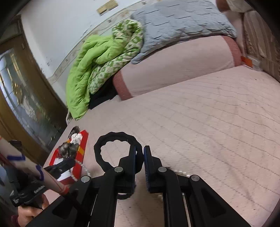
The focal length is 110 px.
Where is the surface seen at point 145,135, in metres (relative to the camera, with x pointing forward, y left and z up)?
(0.305, -0.020, -0.043)

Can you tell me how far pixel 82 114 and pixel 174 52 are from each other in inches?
27.74

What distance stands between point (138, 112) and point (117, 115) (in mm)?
120

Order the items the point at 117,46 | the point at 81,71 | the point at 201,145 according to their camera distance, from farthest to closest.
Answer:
1. the point at 81,71
2. the point at 117,46
3. the point at 201,145

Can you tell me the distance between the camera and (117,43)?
1.542 ft

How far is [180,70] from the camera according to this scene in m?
0.45

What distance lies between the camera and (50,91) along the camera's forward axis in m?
0.93

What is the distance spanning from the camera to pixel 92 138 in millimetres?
431

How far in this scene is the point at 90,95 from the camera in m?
0.73

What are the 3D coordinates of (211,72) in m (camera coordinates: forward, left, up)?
(0.406, -0.365, 0.238)

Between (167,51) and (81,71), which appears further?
(81,71)

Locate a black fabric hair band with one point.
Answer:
(105, 145)

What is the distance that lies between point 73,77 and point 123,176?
0.88 m

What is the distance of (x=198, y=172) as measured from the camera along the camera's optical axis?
0.527 ft

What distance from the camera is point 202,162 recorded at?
17.1cm

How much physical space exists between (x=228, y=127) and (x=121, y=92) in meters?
0.56

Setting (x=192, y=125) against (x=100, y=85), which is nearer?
(x=192, y=125)

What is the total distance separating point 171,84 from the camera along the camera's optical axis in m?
0.51

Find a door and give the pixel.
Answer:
(22, 98)
